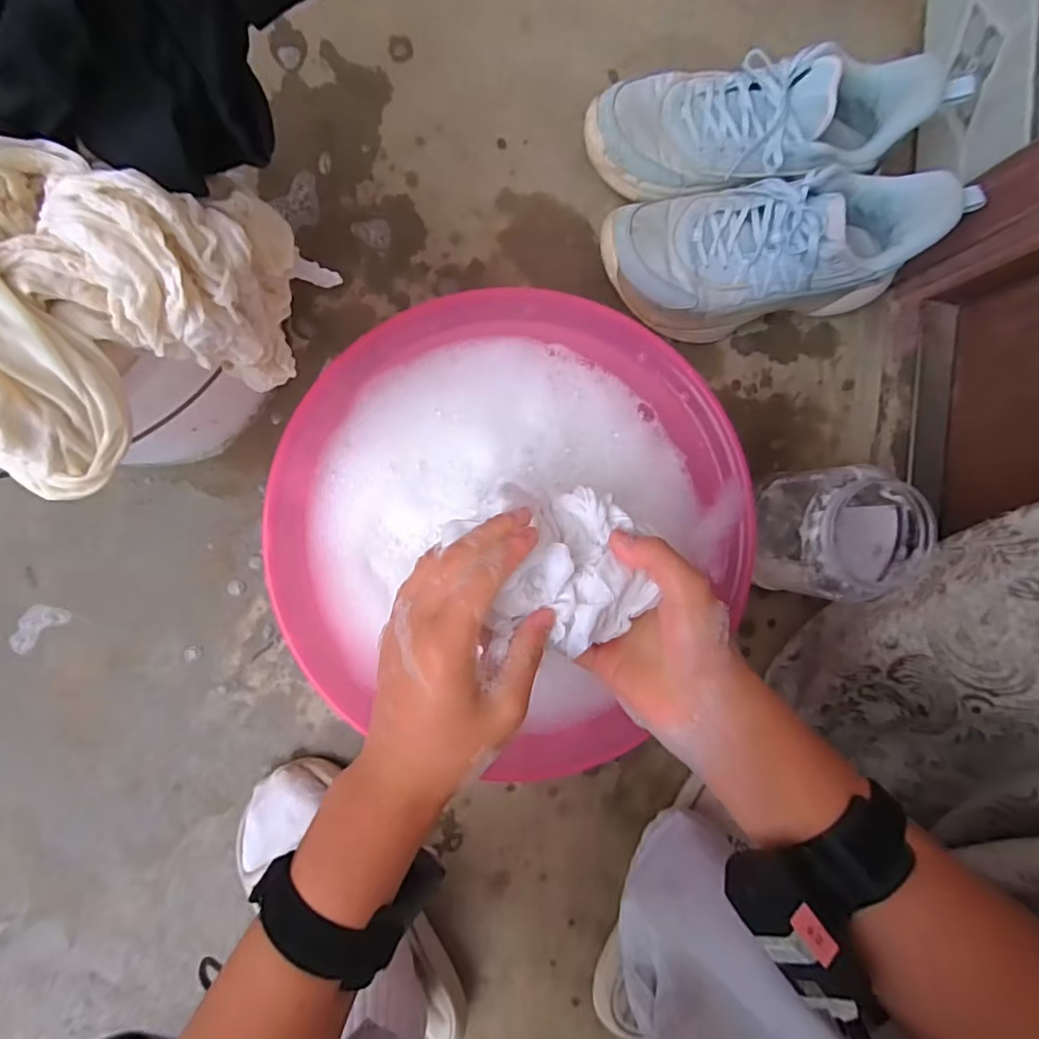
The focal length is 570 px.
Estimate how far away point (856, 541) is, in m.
0.441
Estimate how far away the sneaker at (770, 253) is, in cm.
48.4
